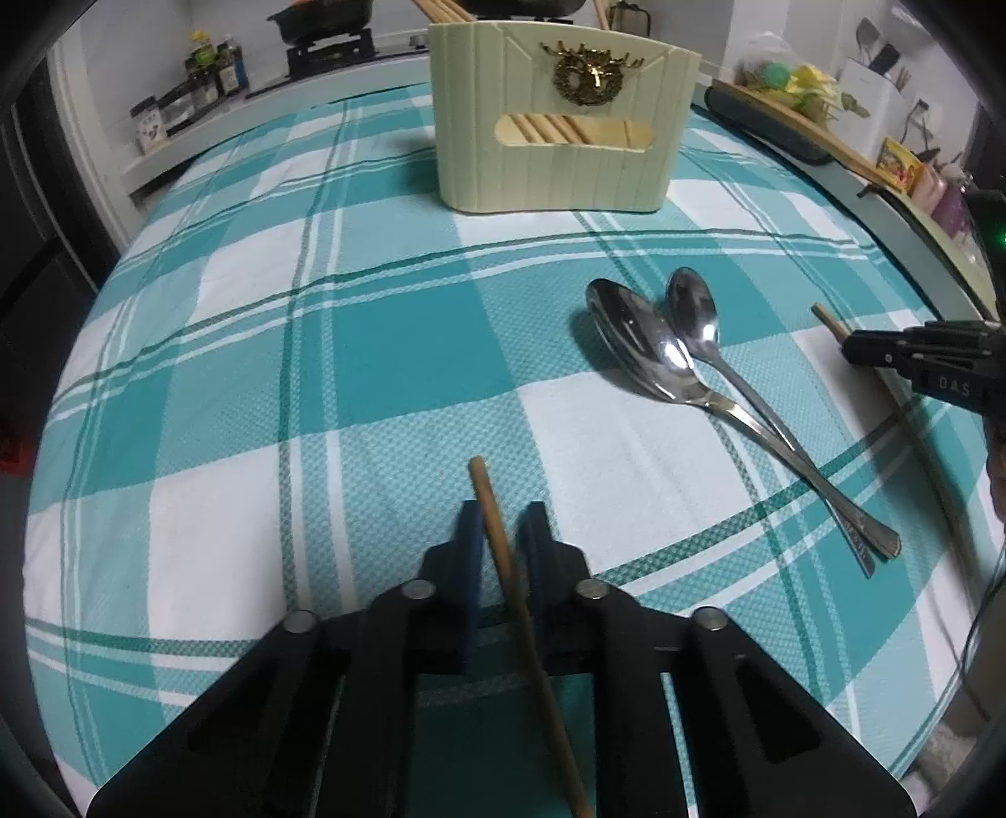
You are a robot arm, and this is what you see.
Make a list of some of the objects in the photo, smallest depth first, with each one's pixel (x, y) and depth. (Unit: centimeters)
metal spoon: [637, 334], 14.3 cm
metal spoon: [692, 314], 15.4 cm
cream utensil holder: [545, 182], 20.4 cm

